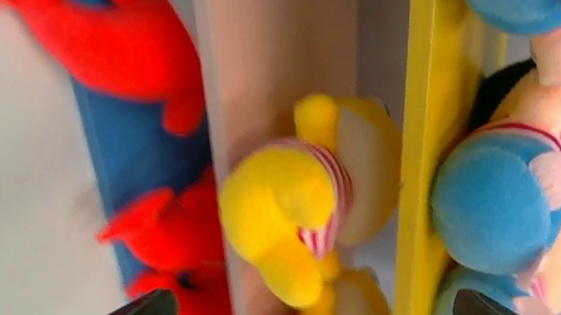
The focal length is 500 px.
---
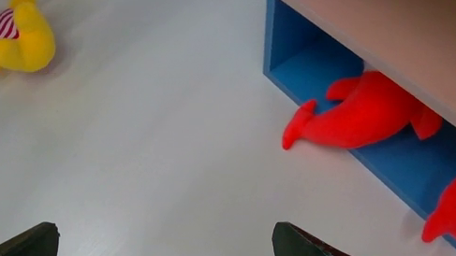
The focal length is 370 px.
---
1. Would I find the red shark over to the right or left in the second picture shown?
right
